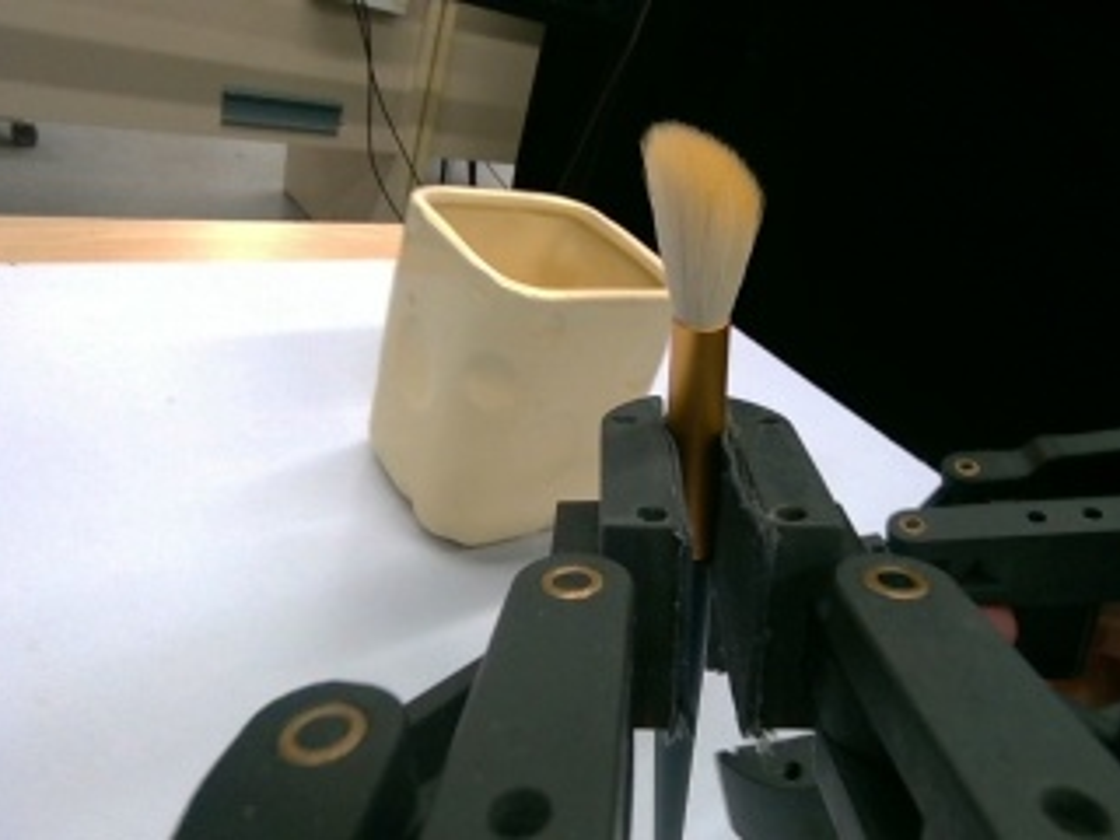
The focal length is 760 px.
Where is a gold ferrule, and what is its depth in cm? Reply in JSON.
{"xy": [698, 344], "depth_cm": 9.3}
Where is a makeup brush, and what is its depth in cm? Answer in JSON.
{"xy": [701, 183], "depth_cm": 8.6}
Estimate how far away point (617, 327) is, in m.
0.243
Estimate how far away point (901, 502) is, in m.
0.409
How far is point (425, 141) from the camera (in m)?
1.488
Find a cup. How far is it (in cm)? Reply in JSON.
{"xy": [526, 316], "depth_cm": 22.0}
